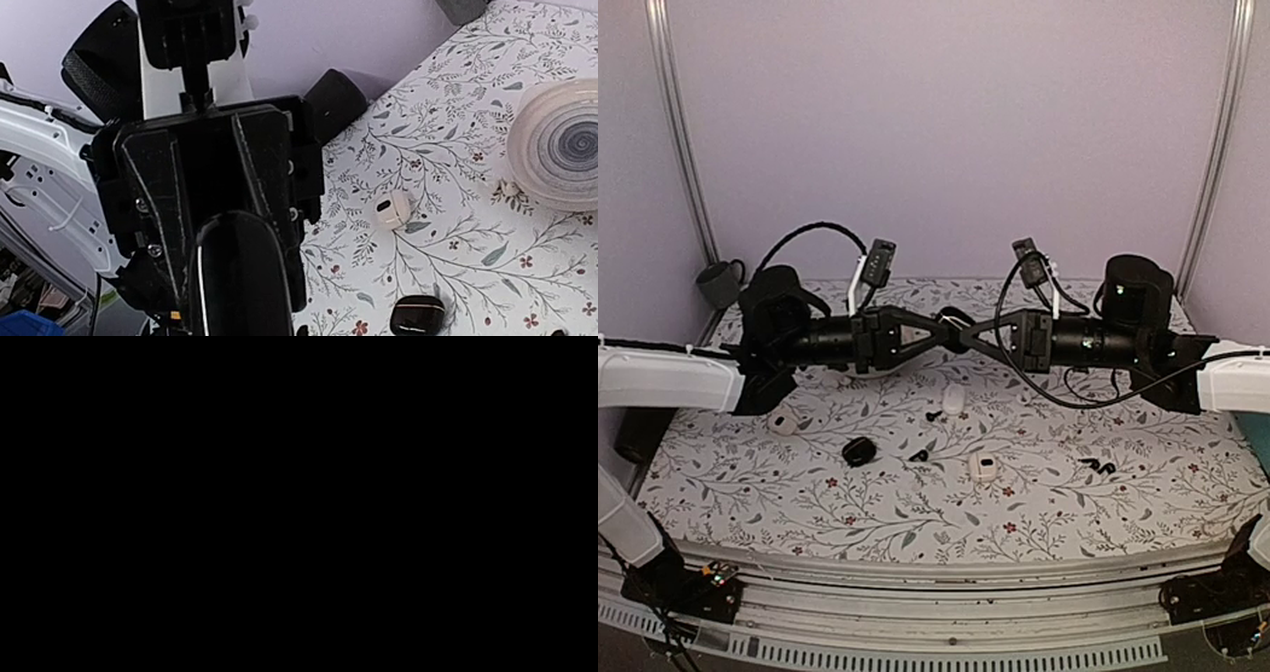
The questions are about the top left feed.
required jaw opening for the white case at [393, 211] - 4.1 cm
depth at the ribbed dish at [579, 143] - 34.5 cm
